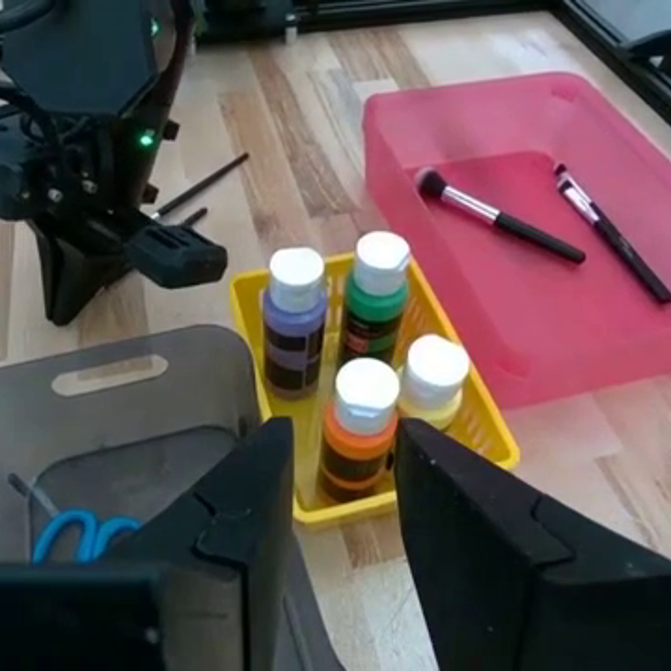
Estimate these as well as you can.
To switch this shot from landscape to portrait, suppose you rotate it a quarter turn to the right, clockwise. Would the handle at x=509, y=224 then sit below or above the white cap at x=366, y=383?
=> below
After mirroring the image left-to-right, would the white cap at x=366, y=383 sit to the left or right of the handle at x=509, y=224?
=> right
Raising the minimum range of a depth filter until one of the handle at x=509, y=224 or the white cap at x=366, y=383 is dropped, which goes first?
=> the white cap
After spinning the image half a turn, is the red tray at x=569, y=334 on the left-hand side?
=> yes
